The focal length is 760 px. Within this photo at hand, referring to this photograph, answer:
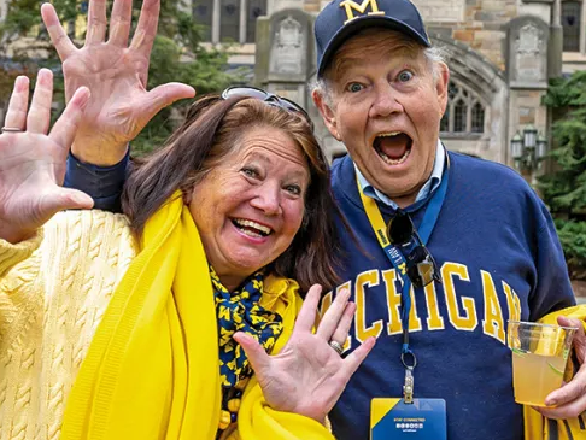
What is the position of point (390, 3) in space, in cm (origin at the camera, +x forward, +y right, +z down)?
(196, 25, -54)

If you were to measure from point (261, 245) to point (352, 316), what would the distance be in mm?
258

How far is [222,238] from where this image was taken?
1.65 m

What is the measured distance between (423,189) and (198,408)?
89 centimetres

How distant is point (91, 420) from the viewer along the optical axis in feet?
4.49

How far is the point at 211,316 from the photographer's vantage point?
1477mm

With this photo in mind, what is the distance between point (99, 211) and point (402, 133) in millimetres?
793

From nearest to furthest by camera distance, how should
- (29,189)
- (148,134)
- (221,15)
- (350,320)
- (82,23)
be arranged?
(29,189)
(350,320)
(148,134)
(82,23)
(221,15)

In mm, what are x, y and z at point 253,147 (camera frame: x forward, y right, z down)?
(1710, -86, -159)

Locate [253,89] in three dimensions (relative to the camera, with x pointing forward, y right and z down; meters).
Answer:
(1.87, -0.09, -0.31)

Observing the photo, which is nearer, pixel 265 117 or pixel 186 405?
pixel 186 405

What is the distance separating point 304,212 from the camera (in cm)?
185

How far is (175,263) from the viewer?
1501 millimetres

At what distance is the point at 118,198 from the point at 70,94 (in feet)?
0.78

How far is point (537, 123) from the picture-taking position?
20.0 metres

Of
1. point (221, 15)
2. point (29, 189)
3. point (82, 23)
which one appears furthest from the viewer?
point (221, 15)

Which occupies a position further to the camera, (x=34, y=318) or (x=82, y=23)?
(x=82, y=23)

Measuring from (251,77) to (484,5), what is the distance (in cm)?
674

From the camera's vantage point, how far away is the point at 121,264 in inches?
60.1

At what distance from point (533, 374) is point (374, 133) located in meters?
0.72

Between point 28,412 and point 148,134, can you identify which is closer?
point 28,412

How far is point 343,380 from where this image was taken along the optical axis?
1.54 m

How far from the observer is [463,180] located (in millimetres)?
2020
